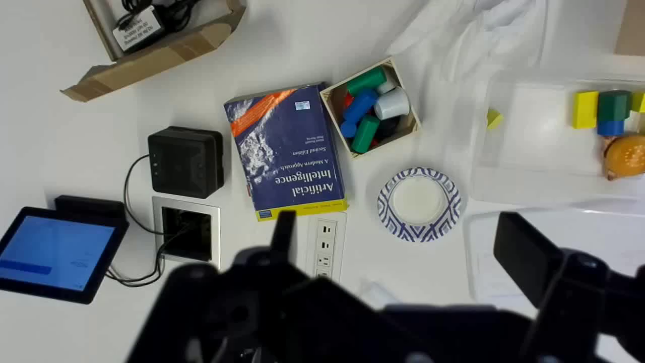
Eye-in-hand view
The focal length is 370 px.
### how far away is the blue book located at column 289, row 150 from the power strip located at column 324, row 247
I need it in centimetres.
23.3 centimetres.

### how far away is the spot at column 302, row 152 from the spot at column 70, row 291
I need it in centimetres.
53.9 centimetres.

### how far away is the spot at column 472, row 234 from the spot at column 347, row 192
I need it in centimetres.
25.9 centimetres.

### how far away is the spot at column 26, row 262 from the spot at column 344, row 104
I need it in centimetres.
73.7 centimetres.

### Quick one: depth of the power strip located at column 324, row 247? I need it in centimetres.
78.7 centimetres.

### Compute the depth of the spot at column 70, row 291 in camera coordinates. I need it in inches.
28.8 inches.

